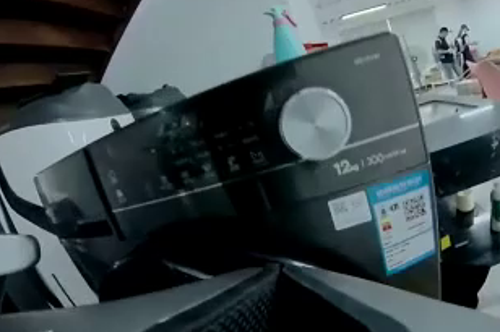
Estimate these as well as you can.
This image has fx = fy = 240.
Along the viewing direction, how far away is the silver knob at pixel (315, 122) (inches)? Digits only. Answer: 8.4
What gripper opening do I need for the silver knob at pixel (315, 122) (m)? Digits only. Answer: 0.065
